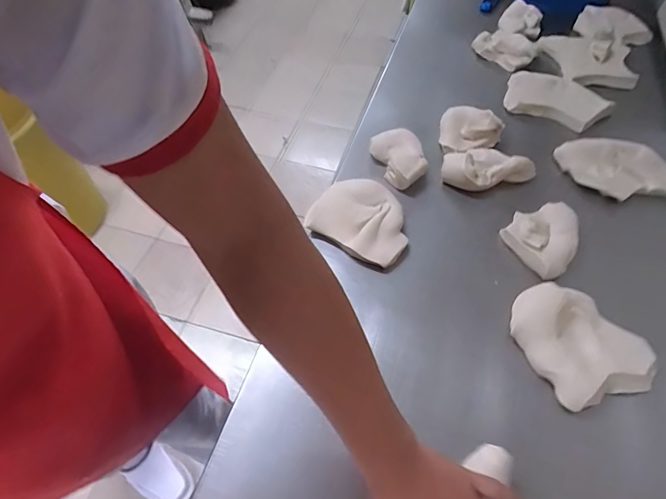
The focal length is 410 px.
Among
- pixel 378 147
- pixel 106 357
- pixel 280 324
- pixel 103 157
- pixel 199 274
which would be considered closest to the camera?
pixel 103 157

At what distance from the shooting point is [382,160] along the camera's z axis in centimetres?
74.2

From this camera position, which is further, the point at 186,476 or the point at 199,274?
the point at 199,274

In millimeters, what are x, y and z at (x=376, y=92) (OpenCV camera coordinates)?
(239, -853, 2222)

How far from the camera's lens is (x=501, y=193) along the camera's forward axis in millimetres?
721

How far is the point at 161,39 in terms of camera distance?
8.34 inches

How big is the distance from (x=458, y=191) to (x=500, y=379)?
33.1 centimetres

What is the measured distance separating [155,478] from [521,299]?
3.618 feet

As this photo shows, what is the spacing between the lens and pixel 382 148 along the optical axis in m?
0.758

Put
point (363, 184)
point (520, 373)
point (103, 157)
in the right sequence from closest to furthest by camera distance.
point (103, 157) → point (520, 373) → point (363, 184)

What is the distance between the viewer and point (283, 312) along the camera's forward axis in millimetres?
337

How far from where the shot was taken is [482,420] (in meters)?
0.532

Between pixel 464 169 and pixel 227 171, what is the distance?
51.8cm

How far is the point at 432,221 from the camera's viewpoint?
679 mm

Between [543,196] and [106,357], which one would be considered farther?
[543,196]

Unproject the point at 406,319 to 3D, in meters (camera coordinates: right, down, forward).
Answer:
(0.108, 0.103, 0.606)

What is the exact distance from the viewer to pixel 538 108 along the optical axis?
83.0cm

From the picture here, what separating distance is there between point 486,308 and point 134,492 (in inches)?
43.60

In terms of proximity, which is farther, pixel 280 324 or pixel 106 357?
pixel 106 357

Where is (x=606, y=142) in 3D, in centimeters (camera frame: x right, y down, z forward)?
(49.3, -19.3, 73.1)

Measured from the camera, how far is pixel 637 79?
2.935 feet

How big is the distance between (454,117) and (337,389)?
1.985 ft

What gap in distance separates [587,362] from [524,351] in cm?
7.3
